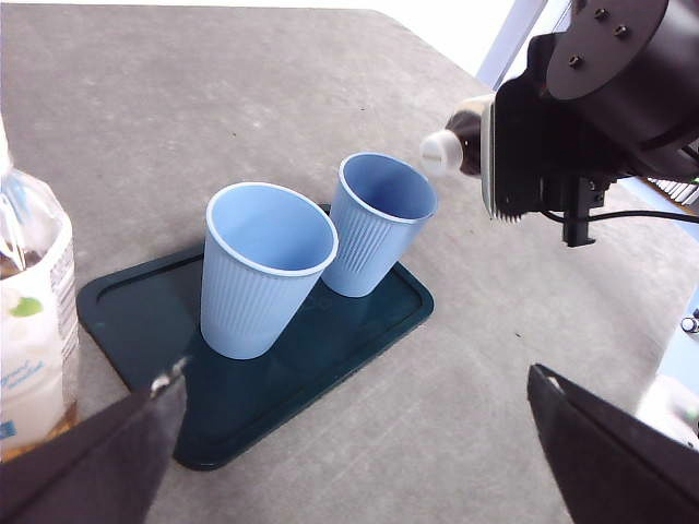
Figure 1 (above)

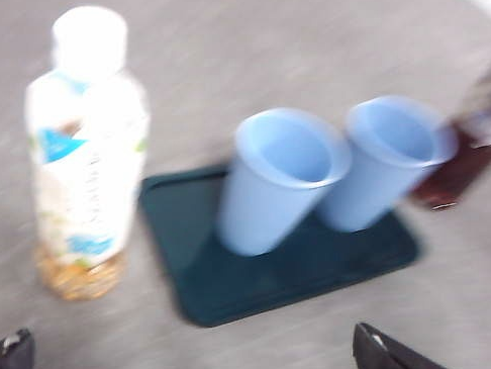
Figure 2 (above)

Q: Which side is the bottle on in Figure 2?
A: Left
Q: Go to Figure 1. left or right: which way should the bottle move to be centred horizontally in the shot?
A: Right
